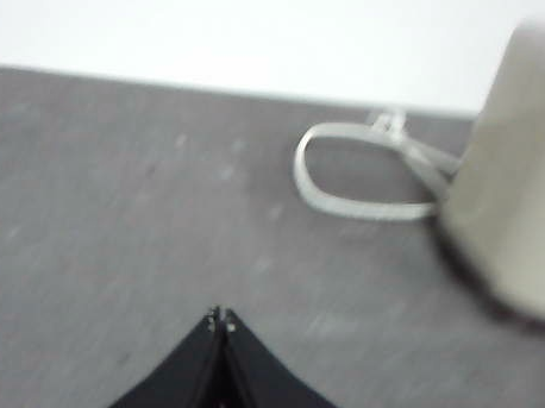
> What lateral offset do the fingertips have to make up to be aligned with the toaster at 533,182?
The left/right displacement of the toaster at 533,182 relative to the tool tip is 206mm to the right.
> what's the forward distance to the toaster at 533,182 from the fingertips along the tool axis
Along the gripper's pointing direction, the toaster at 533,182 lies ahead of the fingertips by 228mm.
